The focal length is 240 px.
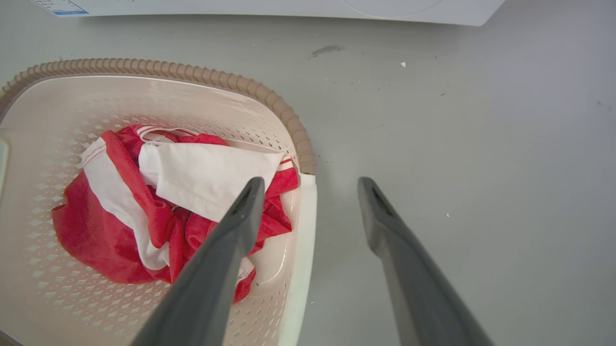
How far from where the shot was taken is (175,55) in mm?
342

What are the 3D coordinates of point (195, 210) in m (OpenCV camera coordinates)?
(-0.119, 0.042, 0.258)

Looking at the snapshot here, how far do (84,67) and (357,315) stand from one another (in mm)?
365

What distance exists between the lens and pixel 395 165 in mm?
288

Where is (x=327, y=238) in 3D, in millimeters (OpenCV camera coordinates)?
(28, 82, 294)

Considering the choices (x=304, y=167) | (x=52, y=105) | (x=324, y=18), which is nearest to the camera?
(x=304, y=167)

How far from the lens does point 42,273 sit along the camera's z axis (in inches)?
9.41

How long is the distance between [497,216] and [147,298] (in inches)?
16.15

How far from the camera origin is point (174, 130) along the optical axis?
10.94 inches

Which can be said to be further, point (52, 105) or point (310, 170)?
point (52, 105)

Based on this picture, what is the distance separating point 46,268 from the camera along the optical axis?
244 mm

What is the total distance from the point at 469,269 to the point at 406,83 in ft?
0.768

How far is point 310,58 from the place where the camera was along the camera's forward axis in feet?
1.025

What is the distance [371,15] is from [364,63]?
53 millimetres

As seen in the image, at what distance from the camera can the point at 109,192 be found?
25.0 cm

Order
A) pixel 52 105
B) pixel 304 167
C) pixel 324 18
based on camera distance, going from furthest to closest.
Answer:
1. pixel 324 18
2. pixel 52 105
3. pixel 304 167

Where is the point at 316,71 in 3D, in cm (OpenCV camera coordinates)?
(1.4, -13.1, 31.0)

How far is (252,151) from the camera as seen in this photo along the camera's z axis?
28.3cm

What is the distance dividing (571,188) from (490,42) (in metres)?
0.197

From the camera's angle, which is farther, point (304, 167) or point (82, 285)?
point (82, 285)

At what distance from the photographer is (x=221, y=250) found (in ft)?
0.267

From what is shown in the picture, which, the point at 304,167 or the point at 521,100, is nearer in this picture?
the point at 304,167

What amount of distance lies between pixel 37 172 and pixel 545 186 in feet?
1.844
